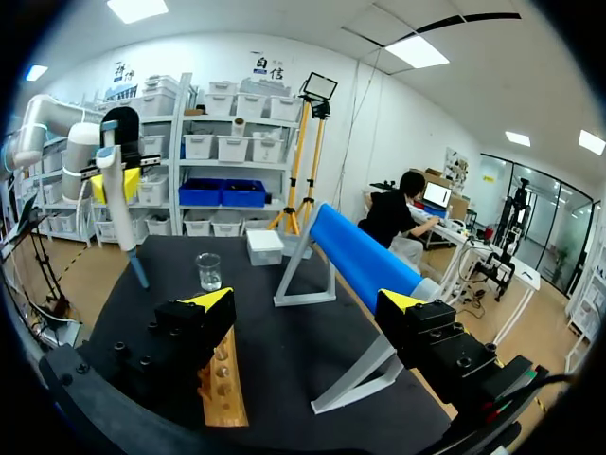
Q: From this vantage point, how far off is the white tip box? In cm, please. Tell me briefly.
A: In this image, the depth of the white tip box is roughly 61.0 cm.
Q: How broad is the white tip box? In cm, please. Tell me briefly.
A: To grasp the white tip box, the gripper must open about 11.3 cm.
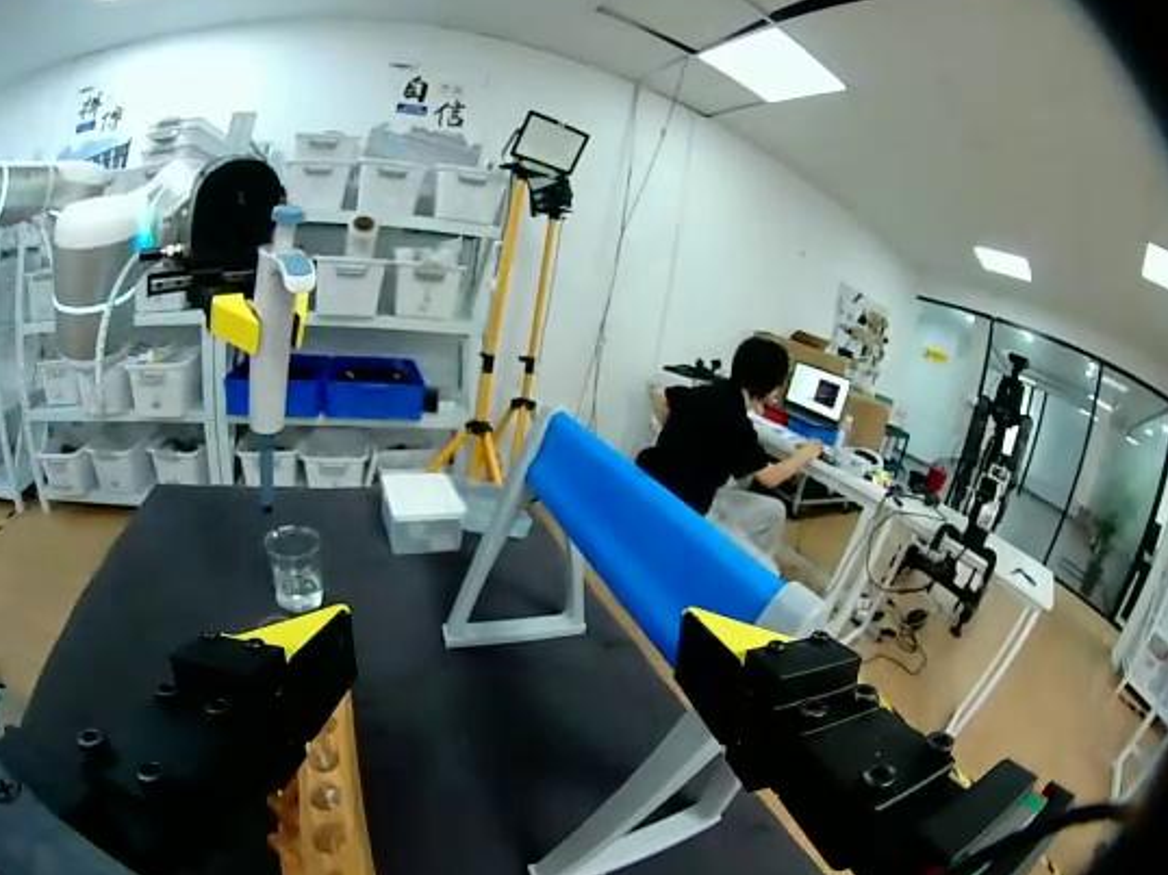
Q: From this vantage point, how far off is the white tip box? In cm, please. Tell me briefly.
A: In this image, the depth of the white tip box is roughly 61.5 cm.
